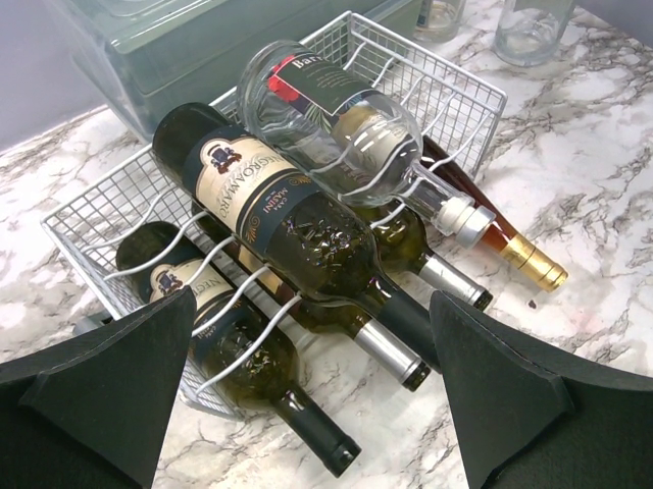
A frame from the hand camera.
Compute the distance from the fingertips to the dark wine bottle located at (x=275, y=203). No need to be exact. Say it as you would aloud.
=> six inches
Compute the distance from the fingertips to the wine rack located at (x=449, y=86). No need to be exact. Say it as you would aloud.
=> thirteen inches
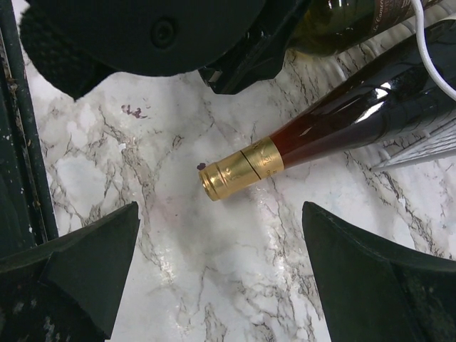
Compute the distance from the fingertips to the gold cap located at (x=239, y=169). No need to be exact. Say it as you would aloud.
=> three inches
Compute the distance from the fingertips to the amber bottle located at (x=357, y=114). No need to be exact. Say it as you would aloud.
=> five inches
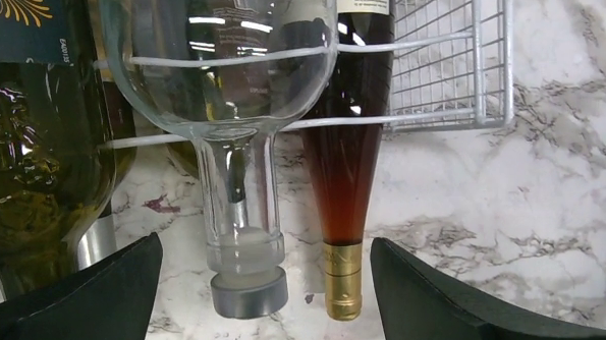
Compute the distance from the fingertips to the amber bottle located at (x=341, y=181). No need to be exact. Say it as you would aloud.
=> six inches
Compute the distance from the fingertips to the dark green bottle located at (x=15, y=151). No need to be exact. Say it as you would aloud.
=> four inches
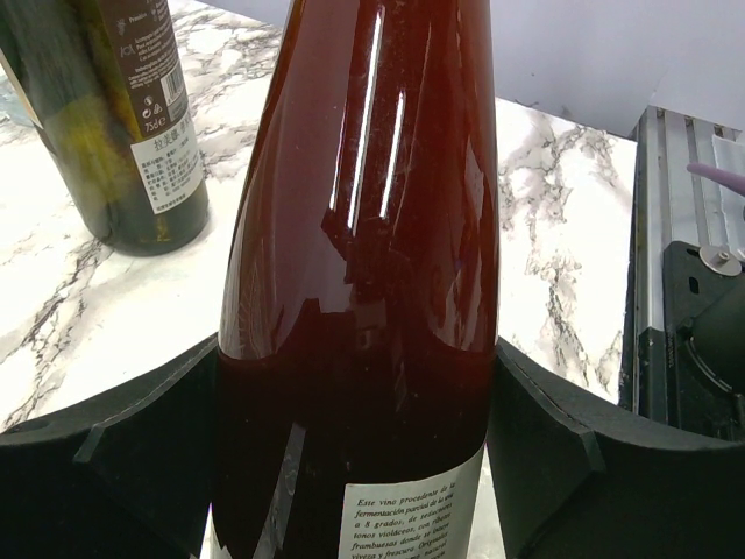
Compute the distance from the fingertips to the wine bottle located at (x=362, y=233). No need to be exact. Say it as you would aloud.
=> three inches
